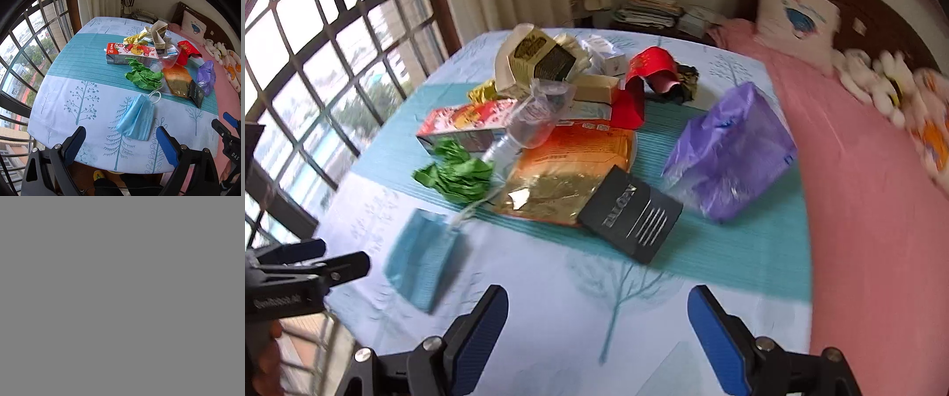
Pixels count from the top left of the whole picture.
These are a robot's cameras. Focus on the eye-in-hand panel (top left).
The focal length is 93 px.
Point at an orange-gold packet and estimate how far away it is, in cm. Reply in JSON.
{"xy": [177, 81], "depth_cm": 21.0}
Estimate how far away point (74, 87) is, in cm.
20.9
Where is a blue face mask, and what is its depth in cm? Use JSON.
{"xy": [136, 119], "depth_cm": 16.9}
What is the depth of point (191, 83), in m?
0.208
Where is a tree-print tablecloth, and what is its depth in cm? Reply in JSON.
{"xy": [72, 96], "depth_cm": 20.1}
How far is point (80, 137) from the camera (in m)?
0.097
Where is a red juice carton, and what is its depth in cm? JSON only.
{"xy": [129, 54], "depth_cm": 20.5}
